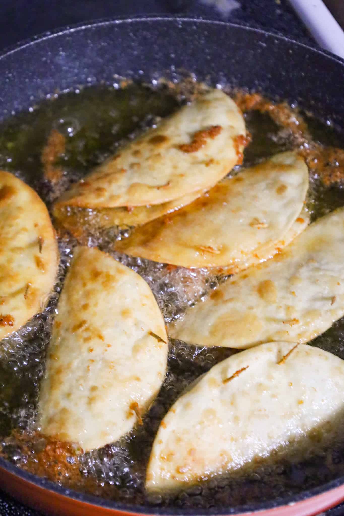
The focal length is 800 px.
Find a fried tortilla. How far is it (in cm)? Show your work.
Pixel: (102, 352)
Edges: (89, 450), (115, 261)
Span in the image = √((115 - 89)² + (450 - 261)²) = 191 px
Physical span ≈ 12.5 cm
Depth = focal length · physical span / span in the image = 800 · 12.5 / 191 = 52.4 cm
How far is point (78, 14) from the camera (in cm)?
73.3
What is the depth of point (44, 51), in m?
0.66
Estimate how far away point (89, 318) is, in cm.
53.7
